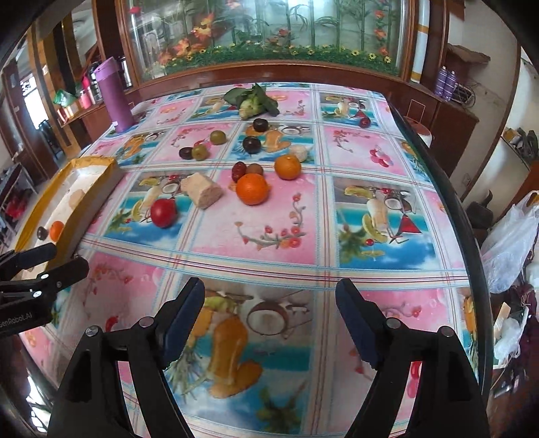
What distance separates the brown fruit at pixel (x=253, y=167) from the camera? 9.3 inches
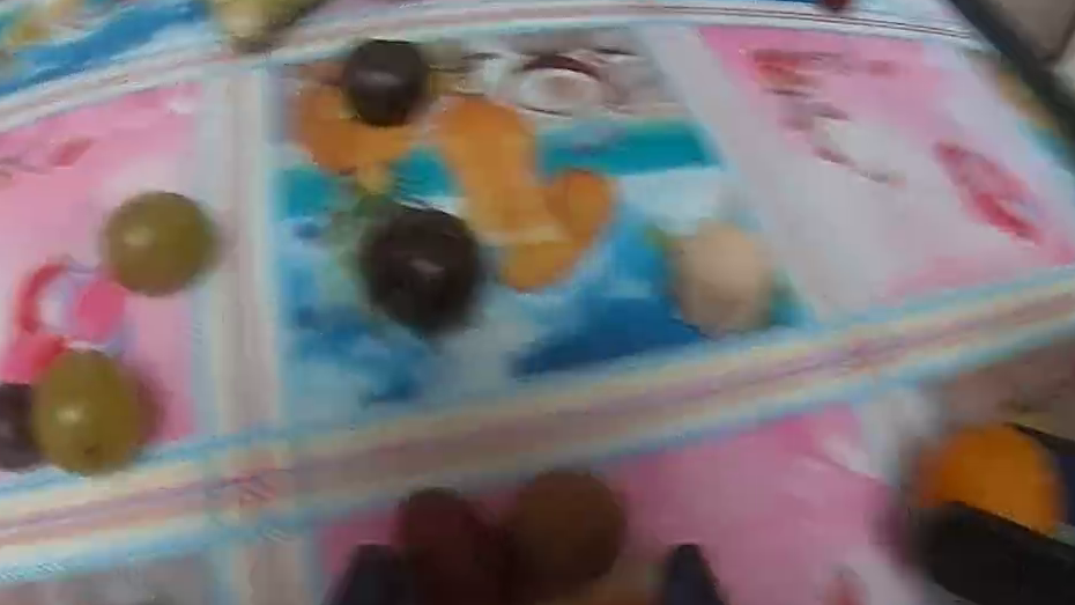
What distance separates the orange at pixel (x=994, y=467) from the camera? 4.7 inches
